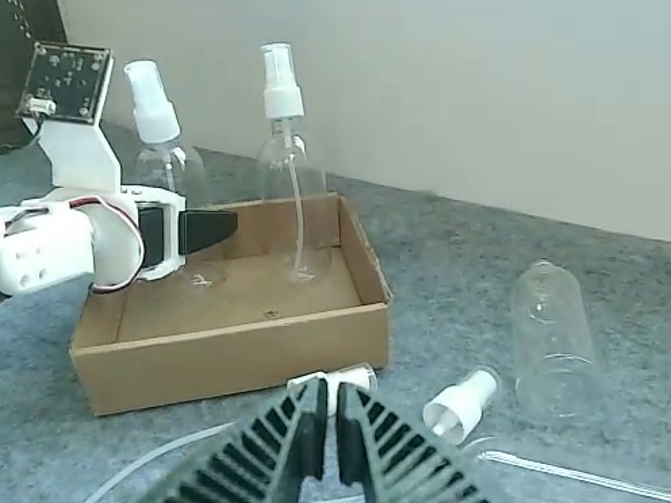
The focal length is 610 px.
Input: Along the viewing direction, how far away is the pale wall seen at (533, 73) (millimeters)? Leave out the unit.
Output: 426
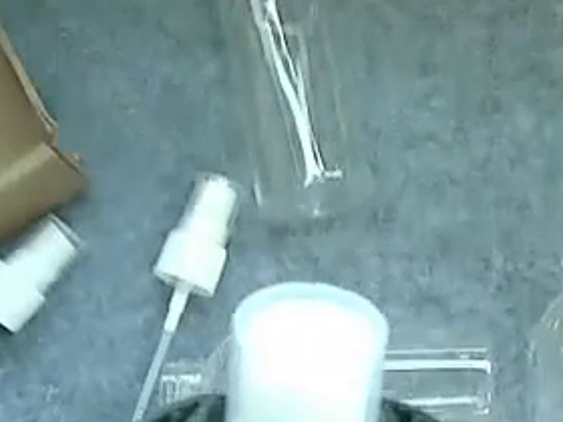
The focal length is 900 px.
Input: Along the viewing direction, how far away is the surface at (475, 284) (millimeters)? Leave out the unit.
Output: 323
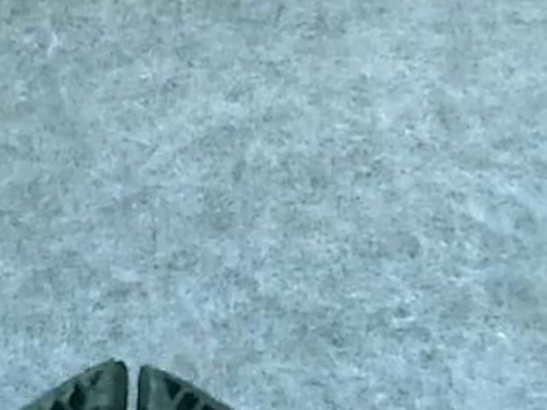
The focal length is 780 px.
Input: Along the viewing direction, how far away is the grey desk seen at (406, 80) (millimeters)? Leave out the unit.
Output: 222
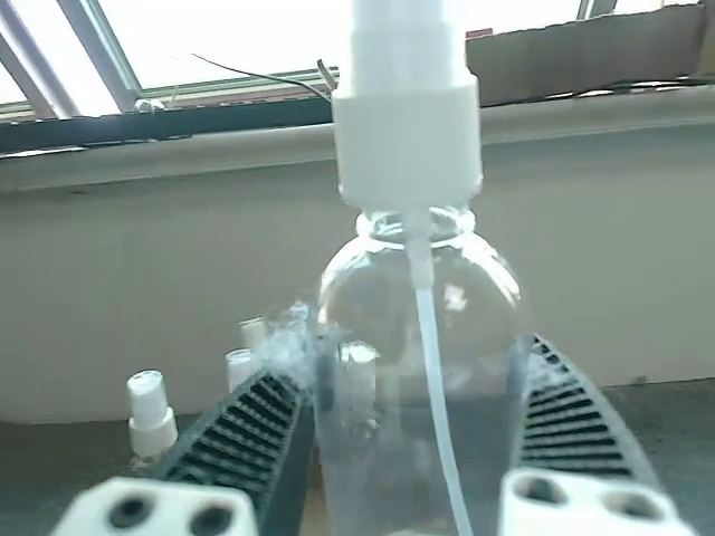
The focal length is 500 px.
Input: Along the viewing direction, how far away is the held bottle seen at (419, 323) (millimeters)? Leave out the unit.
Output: 95
